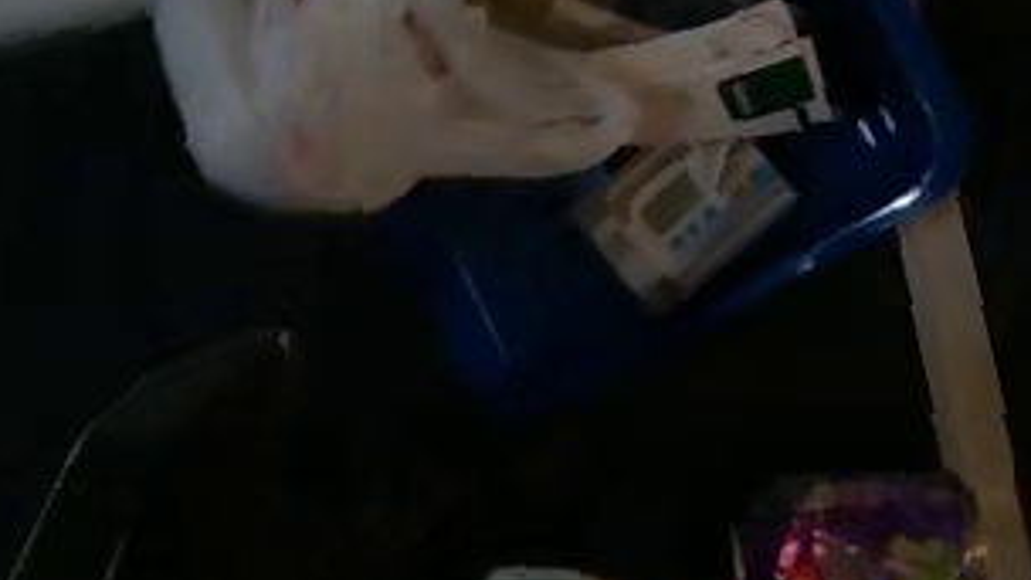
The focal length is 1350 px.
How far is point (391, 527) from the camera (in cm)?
66.0
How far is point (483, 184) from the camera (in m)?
0.685
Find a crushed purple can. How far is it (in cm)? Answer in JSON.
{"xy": [839, 551], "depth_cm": 57.6}
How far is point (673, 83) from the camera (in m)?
0.570
